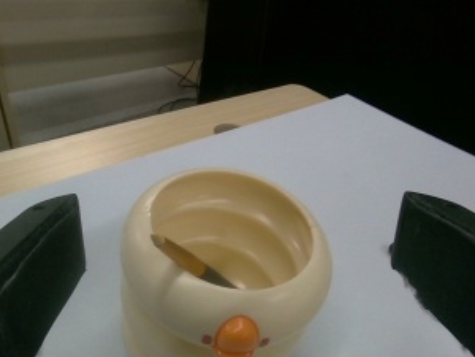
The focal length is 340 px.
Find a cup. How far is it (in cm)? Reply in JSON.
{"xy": [203, 329], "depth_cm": 13.0}
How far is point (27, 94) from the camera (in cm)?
155.1
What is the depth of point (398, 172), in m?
0.408
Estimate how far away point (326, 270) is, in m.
0.156
